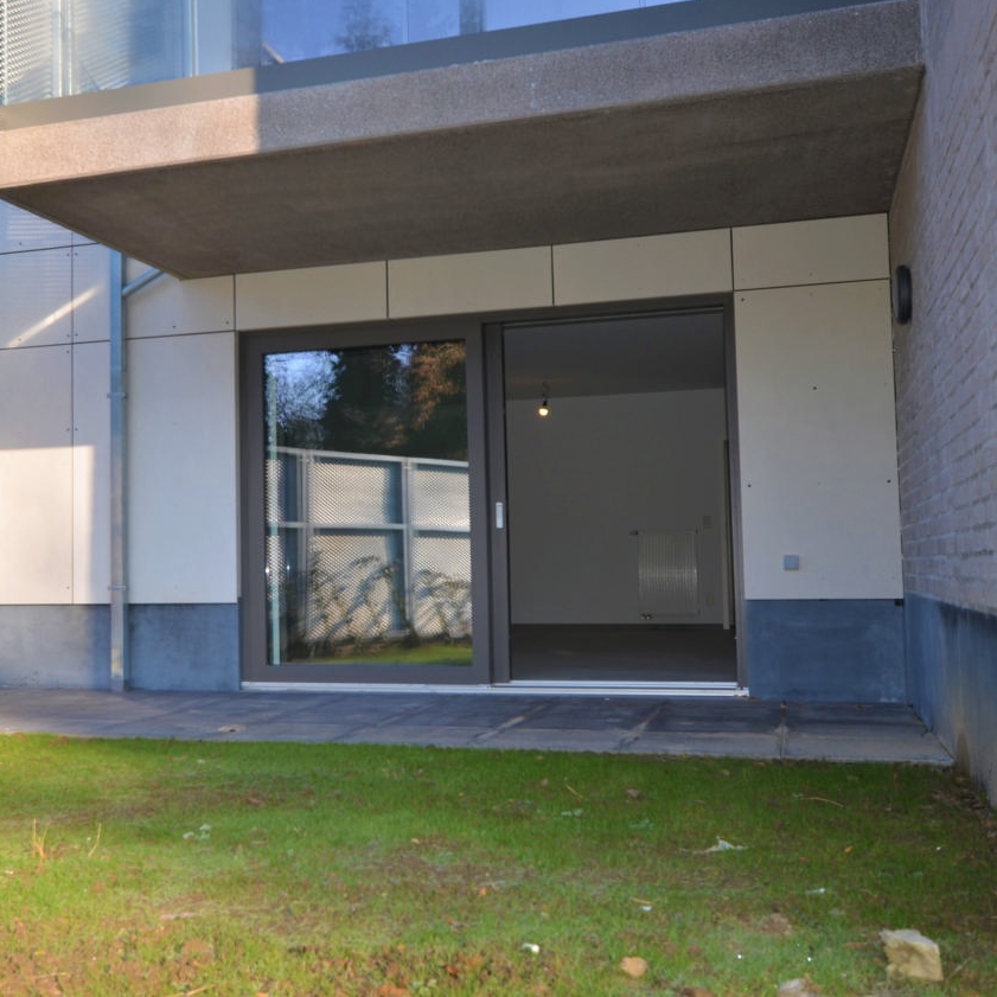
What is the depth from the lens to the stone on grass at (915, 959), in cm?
258.2
